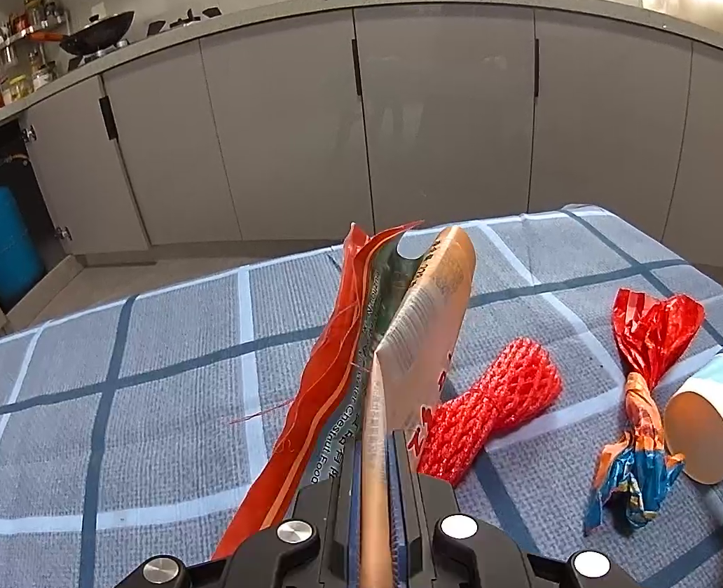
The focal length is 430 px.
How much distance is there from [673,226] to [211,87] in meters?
1.348

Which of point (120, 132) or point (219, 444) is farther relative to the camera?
point (120, 132)

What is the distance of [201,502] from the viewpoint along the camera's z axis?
0.598 ft

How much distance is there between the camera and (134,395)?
0.809ft

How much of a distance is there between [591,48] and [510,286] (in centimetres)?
89.0

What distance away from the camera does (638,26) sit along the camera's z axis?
72.9 cm

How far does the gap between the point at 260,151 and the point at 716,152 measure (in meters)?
1.274

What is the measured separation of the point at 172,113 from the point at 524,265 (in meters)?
1.164

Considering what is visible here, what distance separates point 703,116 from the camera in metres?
0.795

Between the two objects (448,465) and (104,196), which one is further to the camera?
(104,196)

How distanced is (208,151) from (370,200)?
0.502m

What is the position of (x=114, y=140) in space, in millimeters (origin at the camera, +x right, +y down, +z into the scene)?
(-800, -520, 1186)

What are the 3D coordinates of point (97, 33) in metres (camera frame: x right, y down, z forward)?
(-0.952, -0.982, 1.148)

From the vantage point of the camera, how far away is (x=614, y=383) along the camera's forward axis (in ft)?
0.715

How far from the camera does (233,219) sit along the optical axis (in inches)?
51.04

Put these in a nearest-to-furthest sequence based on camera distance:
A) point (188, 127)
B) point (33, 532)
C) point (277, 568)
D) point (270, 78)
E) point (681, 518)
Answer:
point (277, 568) → point (681, 518) → point (33, 532) → point (270, 78) → point (188, 127)

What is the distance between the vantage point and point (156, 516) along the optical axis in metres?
0.176

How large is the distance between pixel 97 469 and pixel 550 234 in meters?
0.390

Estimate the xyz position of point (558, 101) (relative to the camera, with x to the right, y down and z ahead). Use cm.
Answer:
(47.2, -48.0, 90.6)

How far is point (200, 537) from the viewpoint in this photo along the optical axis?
0.167 metres

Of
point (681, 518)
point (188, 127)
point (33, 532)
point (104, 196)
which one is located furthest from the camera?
point (104, 196)

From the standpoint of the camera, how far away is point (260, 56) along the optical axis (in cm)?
98.4

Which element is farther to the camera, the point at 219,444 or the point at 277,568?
the point at 219,444
